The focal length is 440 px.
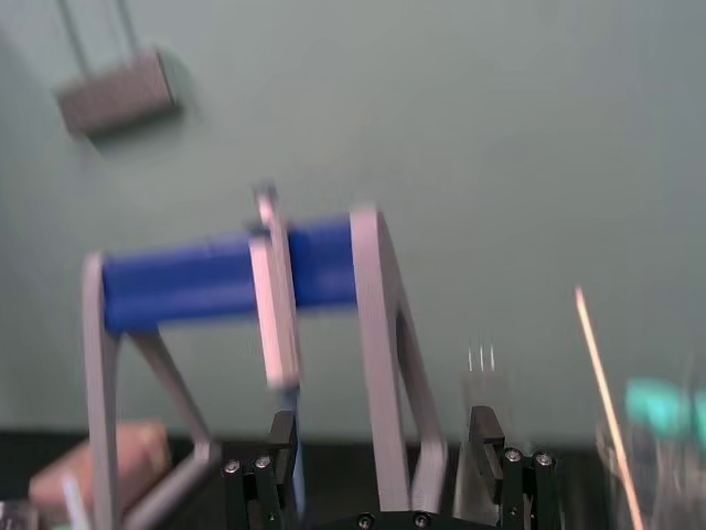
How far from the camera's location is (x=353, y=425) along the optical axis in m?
0.832

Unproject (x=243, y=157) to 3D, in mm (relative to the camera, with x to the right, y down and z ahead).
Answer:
(-201, -202, 763)

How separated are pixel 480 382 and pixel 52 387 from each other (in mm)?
1262

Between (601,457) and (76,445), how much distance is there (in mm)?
685

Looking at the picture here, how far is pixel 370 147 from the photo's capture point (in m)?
0.682

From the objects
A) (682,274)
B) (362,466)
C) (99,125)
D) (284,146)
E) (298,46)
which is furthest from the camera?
(99,125)

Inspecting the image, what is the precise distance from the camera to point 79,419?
1151mm

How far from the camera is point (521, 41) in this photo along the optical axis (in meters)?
0.573

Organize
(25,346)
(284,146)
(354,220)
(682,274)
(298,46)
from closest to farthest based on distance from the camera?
(354,220) → (682,274) → (298,46) → (284,146) → (25,346)

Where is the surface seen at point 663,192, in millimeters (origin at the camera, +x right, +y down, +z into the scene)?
(400, -104, 562)

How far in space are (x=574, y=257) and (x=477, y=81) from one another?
0.286 m

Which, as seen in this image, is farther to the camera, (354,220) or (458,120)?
(458,120)

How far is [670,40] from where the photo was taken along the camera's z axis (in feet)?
1.706

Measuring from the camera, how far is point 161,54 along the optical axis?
0.732m

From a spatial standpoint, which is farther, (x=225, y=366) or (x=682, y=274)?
(x=225, y=366)

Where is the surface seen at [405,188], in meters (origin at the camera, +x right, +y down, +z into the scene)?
(0.075, -0.131, 0.680)

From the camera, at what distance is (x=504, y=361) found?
2.287 ft

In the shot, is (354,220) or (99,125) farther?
(99,125)

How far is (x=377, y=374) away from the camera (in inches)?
12.23

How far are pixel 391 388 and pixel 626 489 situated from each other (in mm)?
169

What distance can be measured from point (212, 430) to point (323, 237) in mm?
802

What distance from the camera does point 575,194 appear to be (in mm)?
599

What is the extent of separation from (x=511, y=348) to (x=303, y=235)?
0.477 metres
